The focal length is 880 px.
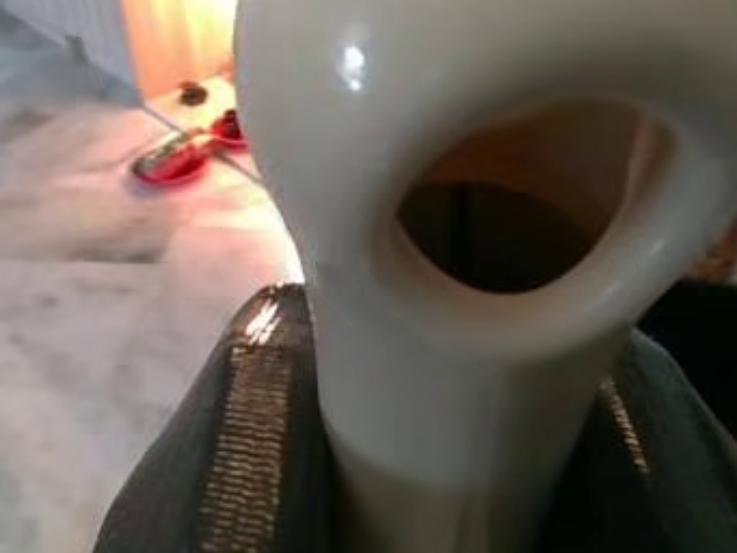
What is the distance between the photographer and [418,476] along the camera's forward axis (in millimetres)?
66

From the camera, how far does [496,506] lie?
0.07 meters

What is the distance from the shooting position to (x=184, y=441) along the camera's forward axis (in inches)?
2.63

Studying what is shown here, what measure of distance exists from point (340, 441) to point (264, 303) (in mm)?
18

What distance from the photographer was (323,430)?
0.07 m

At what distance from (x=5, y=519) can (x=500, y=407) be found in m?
1.10

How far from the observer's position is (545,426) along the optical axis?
0.207 feet

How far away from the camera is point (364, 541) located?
75mm

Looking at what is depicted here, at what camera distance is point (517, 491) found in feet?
0.22

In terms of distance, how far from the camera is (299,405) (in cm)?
6.9

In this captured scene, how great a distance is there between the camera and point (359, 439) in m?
0.07

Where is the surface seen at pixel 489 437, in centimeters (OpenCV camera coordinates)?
(0.9, 1.1, 6.2)

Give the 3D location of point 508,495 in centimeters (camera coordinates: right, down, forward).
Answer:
(1.1, 1.7, 6.8)

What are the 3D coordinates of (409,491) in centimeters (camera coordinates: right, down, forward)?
(0.3, 1.6, 6.7)
